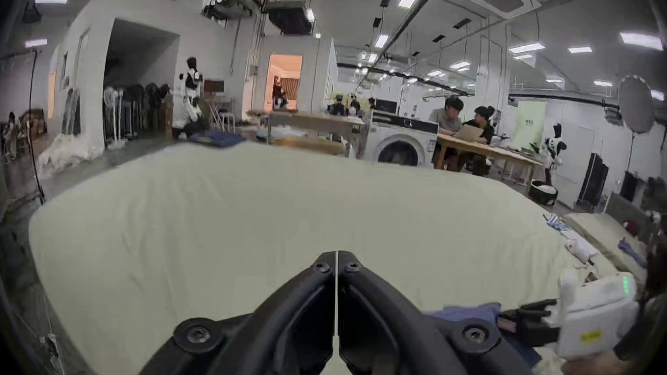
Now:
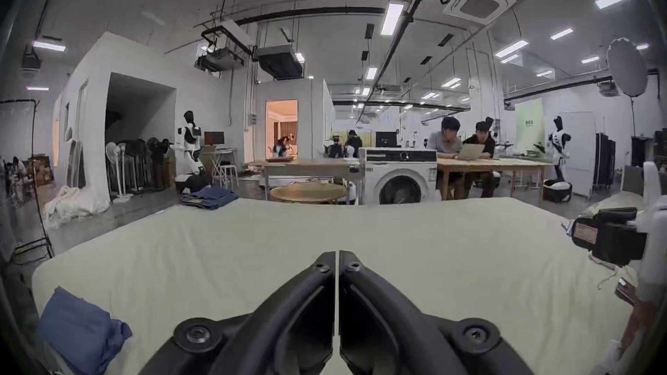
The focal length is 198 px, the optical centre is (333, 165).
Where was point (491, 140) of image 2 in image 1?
[490, 128]
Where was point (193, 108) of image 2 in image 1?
[197, 55]
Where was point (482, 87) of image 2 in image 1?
[489, 76]
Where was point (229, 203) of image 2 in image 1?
[237, 144]
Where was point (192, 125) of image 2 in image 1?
[194, 71]
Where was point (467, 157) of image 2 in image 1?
[465, 137]
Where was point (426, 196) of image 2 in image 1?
[423, 164]
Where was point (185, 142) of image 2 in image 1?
[186, 88]
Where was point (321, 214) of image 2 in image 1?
[328, 162]
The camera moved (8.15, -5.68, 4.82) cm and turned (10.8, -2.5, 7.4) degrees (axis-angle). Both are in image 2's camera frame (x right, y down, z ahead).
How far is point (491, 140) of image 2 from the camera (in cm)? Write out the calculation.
Match in image 1: (490, 128)
Lens distortion: too large to triangulate
Estimated depth ≈ 204.7 cm
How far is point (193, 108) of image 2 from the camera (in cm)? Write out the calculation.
Match in image 1: (197, 55)
Lens distortion: too large to triangulate
Estimated depth ≈ 422.0 cm
